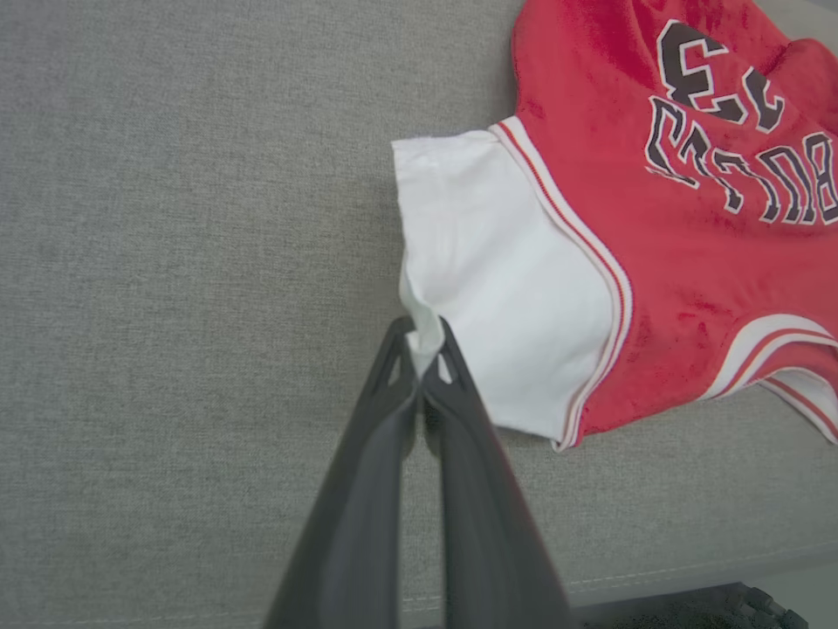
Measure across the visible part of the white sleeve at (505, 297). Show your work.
True span ≈ 12.0 cm
Opposite edges: (498, 141), (512, 428)
Apparent span = √((512 - 498)² + (428 - 141)²) = 287 px
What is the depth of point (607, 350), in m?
0.168
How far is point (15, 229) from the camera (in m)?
0.173
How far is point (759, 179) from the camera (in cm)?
24.2
